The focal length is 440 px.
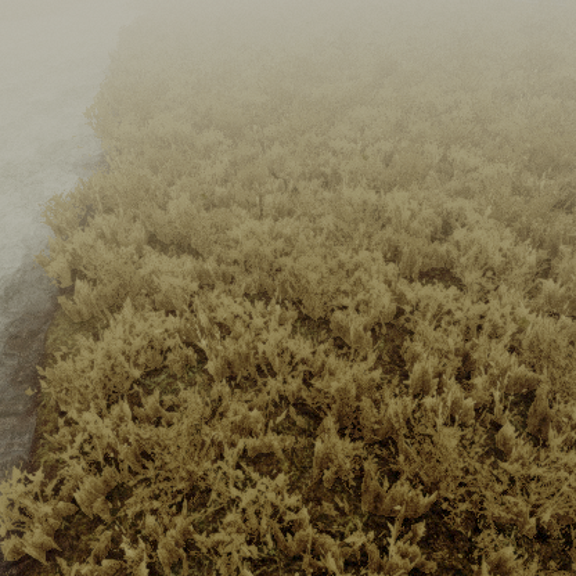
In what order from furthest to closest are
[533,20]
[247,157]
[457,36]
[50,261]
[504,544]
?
[533,20] → [457,36] → [247,157] → [50,261] → [504,544]

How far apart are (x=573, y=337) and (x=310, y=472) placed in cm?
282

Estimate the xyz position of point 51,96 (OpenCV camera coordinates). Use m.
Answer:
(-7.04, -5.68, 12.68)

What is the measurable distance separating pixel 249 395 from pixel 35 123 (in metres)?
10.4

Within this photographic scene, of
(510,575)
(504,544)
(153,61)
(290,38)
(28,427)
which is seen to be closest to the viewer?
(510,575)

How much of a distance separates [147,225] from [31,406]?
2.55 metres

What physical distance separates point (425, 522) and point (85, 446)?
2352 mm

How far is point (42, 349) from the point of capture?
415 cm

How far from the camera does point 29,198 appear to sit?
711 centimetres

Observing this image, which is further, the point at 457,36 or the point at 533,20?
the point at 533,20

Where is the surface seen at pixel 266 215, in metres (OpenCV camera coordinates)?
(-0.30, -0.94, 5.75)

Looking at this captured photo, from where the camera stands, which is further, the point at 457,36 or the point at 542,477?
the point at 457,36

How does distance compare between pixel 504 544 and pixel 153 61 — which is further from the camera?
pixel 153 61

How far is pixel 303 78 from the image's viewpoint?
37.2ft

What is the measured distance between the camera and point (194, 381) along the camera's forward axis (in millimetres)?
3844

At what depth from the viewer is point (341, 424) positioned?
346 cm

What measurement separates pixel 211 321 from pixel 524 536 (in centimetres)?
285

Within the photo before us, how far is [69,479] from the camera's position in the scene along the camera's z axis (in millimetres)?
2951

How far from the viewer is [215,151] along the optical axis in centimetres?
754

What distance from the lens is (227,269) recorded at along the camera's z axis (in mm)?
4808

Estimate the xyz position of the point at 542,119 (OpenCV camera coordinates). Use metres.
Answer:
(4.39, -2.93, 8.10)

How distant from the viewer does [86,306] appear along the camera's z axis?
14.6 feet
